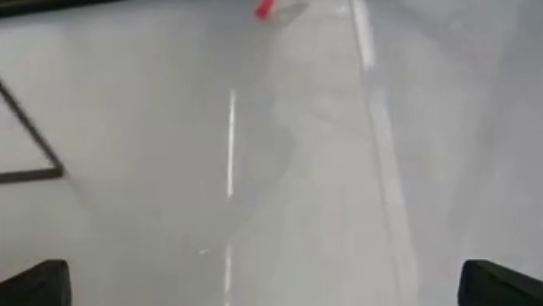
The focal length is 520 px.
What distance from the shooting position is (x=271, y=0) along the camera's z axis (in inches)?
22.71

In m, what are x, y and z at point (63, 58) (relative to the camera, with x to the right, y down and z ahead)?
(-0.232, -0.105, 0.570)

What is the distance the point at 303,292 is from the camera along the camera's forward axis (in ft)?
1.28

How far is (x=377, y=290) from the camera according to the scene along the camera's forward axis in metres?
0.39

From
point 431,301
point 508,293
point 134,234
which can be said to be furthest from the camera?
point 134,234

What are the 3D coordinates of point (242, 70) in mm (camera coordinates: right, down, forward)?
(-31, -82, 532)

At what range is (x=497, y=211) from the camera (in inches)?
16.36

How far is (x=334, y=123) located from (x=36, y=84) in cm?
32.2

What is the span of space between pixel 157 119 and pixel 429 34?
27.9 cm

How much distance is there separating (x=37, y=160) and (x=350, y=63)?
31.8 cm

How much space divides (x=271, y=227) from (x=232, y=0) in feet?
0.96

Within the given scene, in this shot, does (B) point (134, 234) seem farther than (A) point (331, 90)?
No

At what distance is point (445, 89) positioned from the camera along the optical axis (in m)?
0.49

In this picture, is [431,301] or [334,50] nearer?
[431,301]

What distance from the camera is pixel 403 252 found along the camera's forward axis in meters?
0.40

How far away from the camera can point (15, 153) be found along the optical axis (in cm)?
49.5

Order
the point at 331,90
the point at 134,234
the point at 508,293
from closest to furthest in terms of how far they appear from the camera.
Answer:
the point at 508,293
the point at 134,234
the point at 331,90

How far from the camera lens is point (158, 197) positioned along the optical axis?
45.1cm

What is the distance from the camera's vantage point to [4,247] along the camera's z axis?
0.43 meters

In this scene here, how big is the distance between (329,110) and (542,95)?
182 millimetres

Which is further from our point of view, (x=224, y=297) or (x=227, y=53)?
(x=227, y=53)

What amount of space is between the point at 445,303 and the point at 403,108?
0.597ft

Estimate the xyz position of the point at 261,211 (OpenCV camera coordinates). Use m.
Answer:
(-0.009, 0.049, 0.433)
